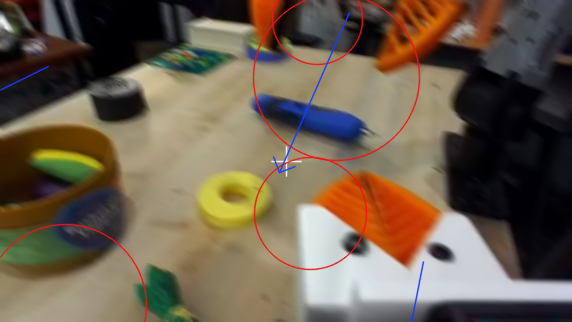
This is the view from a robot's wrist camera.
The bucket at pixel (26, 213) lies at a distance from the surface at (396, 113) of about 589 mm.
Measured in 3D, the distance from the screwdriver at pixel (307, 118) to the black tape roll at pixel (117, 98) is 324 mm.
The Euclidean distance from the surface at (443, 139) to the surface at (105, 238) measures 516 mm.
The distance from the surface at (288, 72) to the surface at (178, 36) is 2005 mm.
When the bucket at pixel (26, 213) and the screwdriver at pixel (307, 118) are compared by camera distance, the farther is the screwdriver.
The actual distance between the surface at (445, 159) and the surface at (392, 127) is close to 119 mm.
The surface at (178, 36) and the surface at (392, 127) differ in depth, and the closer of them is the surface at (392, 127).
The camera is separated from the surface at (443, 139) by 551 mm.
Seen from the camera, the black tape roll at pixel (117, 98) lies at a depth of 552 mm.
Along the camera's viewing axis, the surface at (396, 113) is 640 mm out.
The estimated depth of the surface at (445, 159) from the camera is 503 mm.
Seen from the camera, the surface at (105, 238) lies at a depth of 333 mm.
